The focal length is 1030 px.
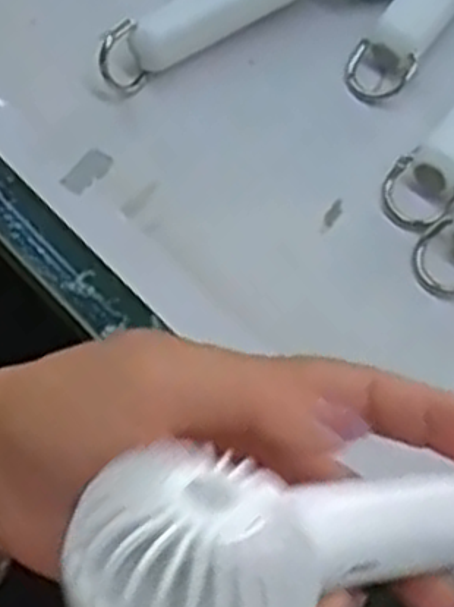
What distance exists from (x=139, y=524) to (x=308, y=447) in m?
0.060

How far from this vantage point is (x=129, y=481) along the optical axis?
24.6cm

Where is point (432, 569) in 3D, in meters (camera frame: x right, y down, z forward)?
(0.053, 0.069, 0.281)

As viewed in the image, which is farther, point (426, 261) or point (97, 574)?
point (426, 261)

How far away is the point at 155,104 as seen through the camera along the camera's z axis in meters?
0.449

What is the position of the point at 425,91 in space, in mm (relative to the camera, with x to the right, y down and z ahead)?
(85, -92, 451)

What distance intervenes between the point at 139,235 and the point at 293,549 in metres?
0.206

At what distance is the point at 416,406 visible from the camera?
0.296 meters

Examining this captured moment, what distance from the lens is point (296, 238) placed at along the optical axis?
422mm

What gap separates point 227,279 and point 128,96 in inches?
3.86

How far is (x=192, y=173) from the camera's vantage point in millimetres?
435

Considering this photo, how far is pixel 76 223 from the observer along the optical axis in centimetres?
42.4

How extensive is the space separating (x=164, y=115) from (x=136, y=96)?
0.050 ft

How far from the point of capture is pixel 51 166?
0.433 m

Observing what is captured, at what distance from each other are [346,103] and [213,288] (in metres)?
0.107

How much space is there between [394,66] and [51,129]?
15.3 cm

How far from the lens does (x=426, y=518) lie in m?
0.277

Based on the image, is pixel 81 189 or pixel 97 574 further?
pixel 81 189

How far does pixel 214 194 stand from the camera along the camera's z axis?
0.432 meters

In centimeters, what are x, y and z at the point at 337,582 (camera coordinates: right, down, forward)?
(2.6, 6.7, 25.7)
